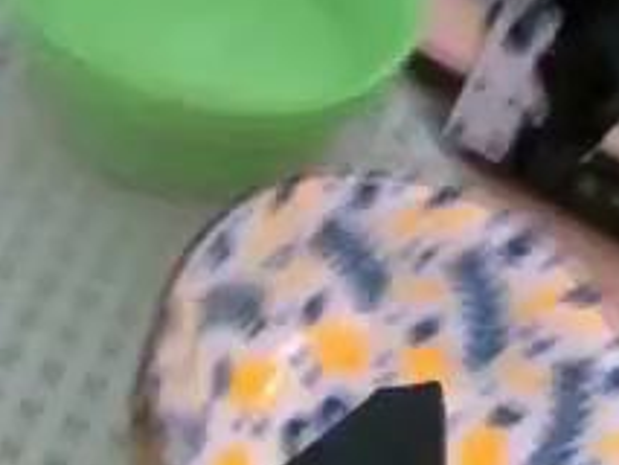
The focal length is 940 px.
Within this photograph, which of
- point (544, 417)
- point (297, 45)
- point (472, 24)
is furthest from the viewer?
point (472, 24)

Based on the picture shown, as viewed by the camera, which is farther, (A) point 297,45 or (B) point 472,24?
(B) point 472,24

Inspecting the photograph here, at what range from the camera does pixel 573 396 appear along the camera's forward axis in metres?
0.227

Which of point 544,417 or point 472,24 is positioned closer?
point 544,417

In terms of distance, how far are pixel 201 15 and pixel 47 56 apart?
2.71 inches

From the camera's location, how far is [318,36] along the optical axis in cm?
30.5

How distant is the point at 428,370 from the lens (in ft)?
0.766

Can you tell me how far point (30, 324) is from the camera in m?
0.266

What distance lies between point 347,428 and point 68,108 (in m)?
0.183

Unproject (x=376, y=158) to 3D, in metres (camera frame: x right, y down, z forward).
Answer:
(0.023, -0.024, 0.309)

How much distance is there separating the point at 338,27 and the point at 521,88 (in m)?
0.460

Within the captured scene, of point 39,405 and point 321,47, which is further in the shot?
point 321,47

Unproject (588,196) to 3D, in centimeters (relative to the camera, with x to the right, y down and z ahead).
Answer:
(22.2, -2.9, 72.3)

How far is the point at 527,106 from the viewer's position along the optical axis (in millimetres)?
730

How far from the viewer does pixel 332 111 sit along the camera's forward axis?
0.249 metres

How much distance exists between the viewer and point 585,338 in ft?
0.754

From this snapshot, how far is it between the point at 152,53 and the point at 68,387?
0.322ft

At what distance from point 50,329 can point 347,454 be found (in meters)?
0.198

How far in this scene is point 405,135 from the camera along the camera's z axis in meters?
0.316

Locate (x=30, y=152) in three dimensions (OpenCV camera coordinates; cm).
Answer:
(-7.9, -2.3, 28.9)

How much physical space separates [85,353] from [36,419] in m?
0.022

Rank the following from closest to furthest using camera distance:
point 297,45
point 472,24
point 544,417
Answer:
point 544,417
point 297,45
point 472,24

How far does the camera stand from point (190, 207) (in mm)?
290
